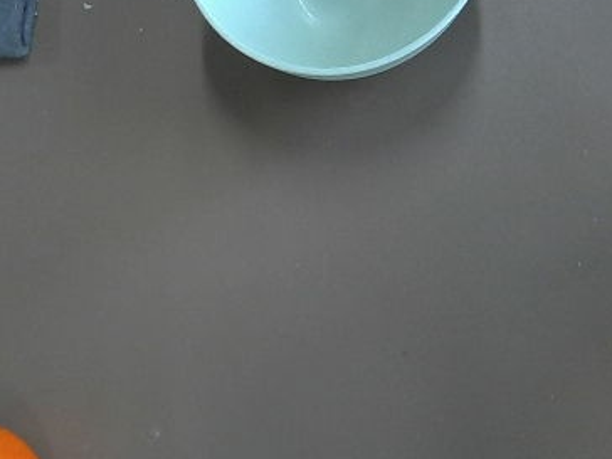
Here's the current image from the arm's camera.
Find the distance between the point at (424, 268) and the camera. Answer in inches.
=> I'd say 14.1 inches.
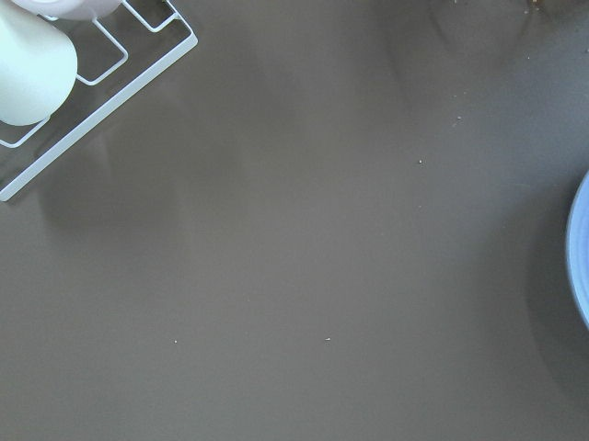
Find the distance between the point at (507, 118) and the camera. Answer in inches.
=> I'd say 13.8 inches.
